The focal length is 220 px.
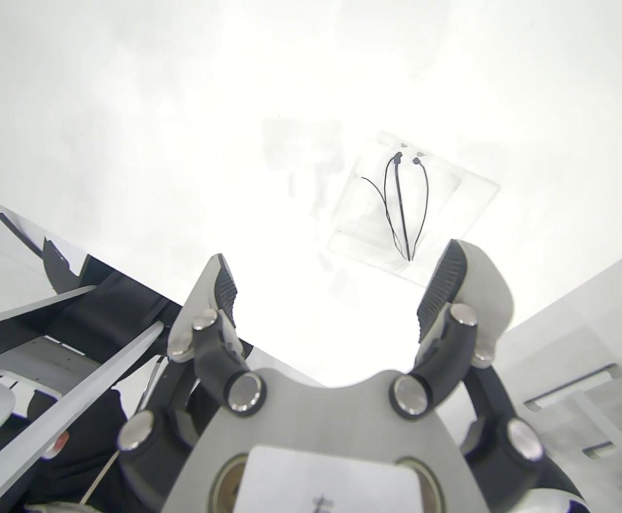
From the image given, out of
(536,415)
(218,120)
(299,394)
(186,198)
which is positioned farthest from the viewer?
(536,415)

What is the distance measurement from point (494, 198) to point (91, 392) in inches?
28.09

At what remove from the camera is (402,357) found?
27.2 cm

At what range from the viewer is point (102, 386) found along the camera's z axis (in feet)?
1.452

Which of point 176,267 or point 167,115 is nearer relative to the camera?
point 167,115

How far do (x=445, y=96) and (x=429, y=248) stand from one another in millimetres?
127

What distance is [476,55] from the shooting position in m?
0.154

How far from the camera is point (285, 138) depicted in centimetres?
18.0

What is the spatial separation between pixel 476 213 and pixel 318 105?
16.8 centimetres

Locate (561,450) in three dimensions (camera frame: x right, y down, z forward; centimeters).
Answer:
(153.2, 139.0, 141.3)

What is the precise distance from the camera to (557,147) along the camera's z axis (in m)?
0.174

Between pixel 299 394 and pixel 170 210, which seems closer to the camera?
pixel 299 394

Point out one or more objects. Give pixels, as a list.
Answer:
- clear flat tray (467, 203)

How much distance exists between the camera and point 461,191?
19.1cm

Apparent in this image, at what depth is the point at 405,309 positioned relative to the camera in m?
0.243

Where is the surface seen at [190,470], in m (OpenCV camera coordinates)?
(-0.030, 0.049, 0.046)

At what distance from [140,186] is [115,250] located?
0.083 metres

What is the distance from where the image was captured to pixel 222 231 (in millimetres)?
216
